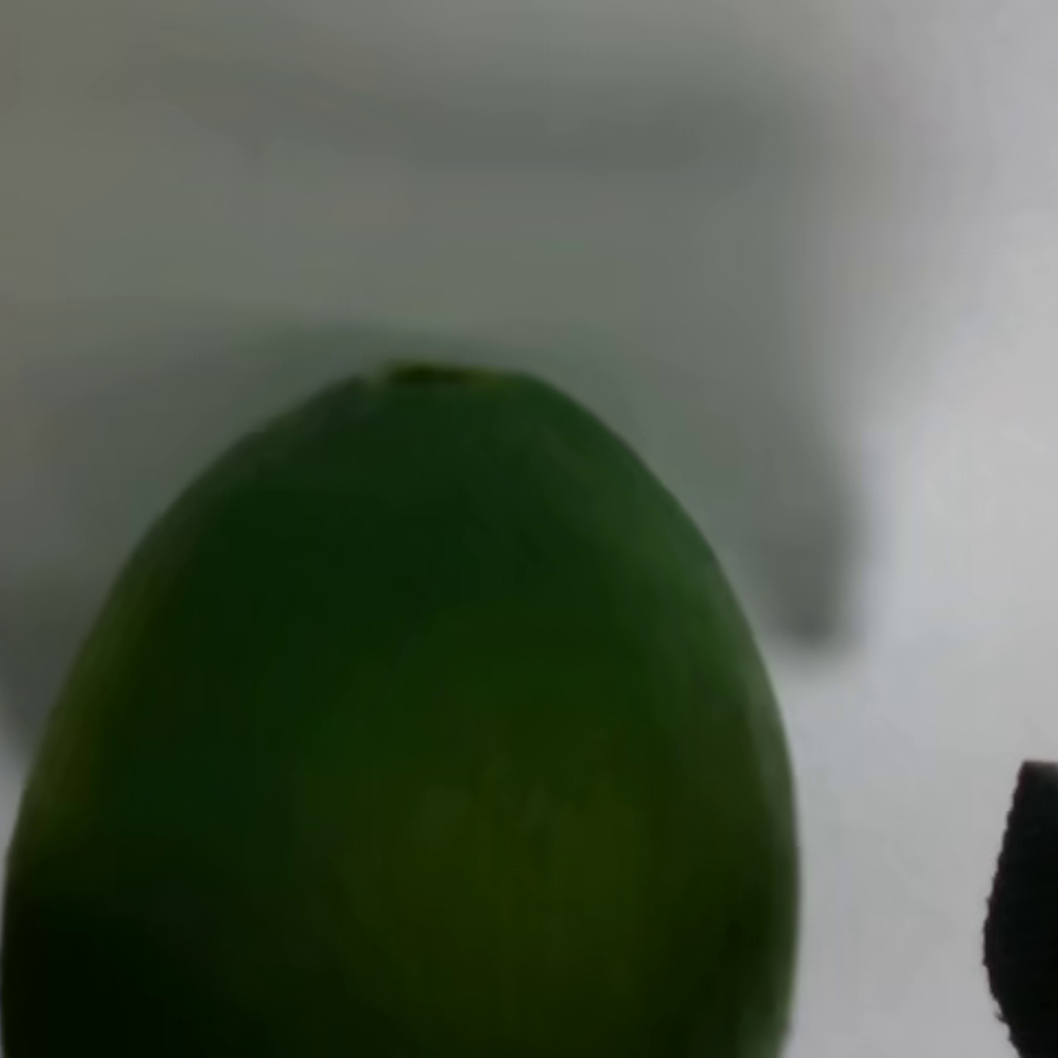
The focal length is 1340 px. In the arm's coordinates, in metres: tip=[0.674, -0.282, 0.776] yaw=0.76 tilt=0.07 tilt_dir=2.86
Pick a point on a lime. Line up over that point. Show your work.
Lime: pixel (400, 750)
Where the gripper would land: (475, 864)
Gap right in the image ~ -0.007 m
Gap up in the image ~ 0.020 m
Image right, in the arm's axes = (cos(yaw), sin(yaw)) = (cos(0.76), sin(0.76)) = (0.725, 0.689)
Image up, in the arm's axes = (-sin(yaw), cos(yaw)) = (-0.689, 0.725)
Move = gap right * image right + gap up * image up = -0.007 * (0.725, 0.689) + 0.020 * (-0.689, 0.725) = (-0.019, 0.010) m
Target = tip + move = (0.674, -0.282) + (-0.019, 0.010) = (0.655, -0.272) m
Distance to move = sqrt((-0.019)**2 + 0.010**2) = 0.021 m
Lined up before the move (within 0.02 m)? 0.021 >= 0.02, so no
